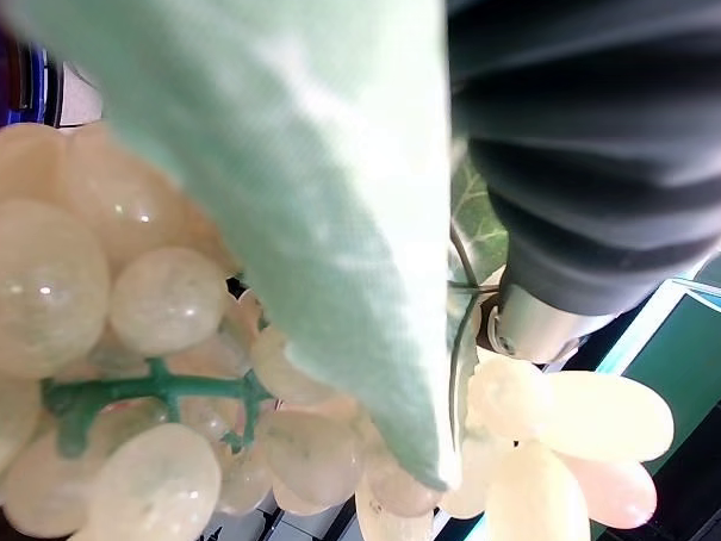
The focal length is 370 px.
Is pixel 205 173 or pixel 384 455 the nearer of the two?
pixel 205 173

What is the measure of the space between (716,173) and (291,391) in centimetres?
8.5

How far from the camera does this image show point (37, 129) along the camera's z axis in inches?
3.65

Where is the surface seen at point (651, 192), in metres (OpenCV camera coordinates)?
(0.039, -0.010, 0.049)

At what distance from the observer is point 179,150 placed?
0.063m

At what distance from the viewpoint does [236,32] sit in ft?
0.156

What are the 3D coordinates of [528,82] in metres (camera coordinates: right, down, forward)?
(0.020, -0.023, 0.046)

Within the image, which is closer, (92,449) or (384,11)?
(384,11)

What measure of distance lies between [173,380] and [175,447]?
0.017m

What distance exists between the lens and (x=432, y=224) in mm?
69

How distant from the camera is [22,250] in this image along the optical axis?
6.9cm

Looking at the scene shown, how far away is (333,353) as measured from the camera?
0.079m

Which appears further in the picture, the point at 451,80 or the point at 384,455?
the point at 384,455

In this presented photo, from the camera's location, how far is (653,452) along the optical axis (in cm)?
10.1

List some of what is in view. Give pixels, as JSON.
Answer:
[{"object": "cloth leaf", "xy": [308, 198]}]

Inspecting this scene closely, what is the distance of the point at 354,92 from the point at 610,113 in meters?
0.032

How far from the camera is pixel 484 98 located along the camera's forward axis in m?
0.052

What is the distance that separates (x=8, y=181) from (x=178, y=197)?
1.46 inches
